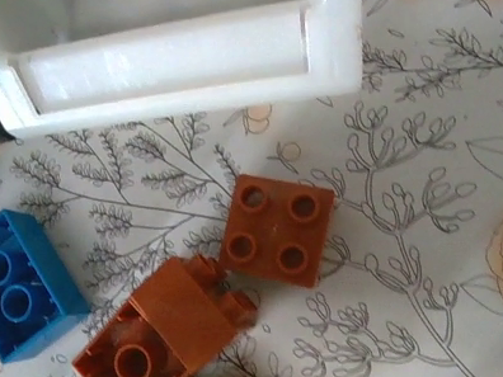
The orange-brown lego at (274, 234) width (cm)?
roughly 3.1 centimetres
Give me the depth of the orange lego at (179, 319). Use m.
roughly 0.150 metres
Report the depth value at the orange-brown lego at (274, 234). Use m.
roughly 0.156 metres
